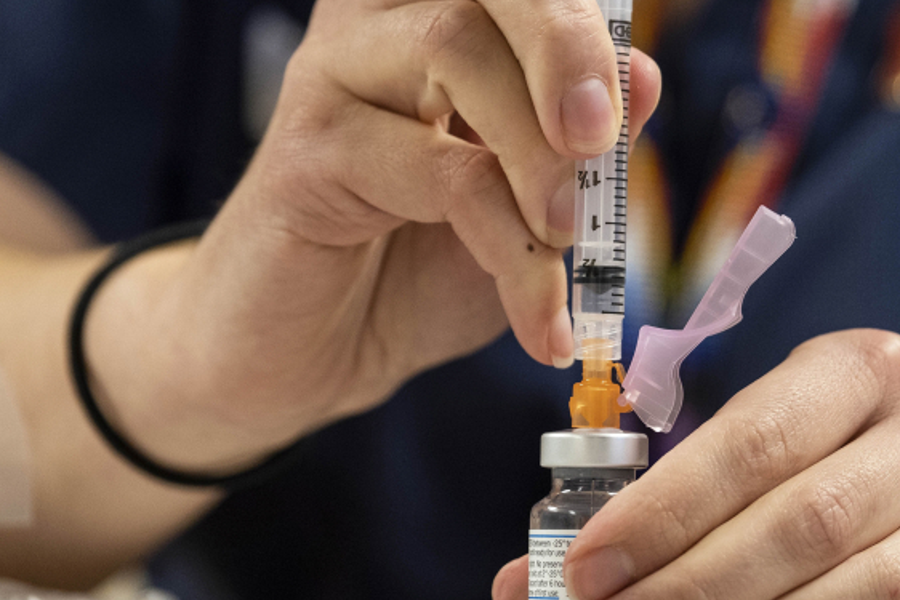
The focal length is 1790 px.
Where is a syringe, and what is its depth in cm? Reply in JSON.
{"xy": [606, 180], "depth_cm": 33.4}
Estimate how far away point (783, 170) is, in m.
0.522
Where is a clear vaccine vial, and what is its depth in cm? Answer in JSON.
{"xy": [575, 503], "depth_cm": 31.9}
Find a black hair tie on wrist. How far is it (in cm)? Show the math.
Position in the image: (87, 388)
Endpoints: (103, 266), (196, 487)
Apparent size = sqrt((196 - 103)**2 + (487 - 266)**2) = 240 px
Actual size ~ 5.8 cm
Depth = focal length * actual size / apparent size = 1790 * 5.8 / 240 = 43.3 cm
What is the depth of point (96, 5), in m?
0.533
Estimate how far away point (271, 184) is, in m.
0.362
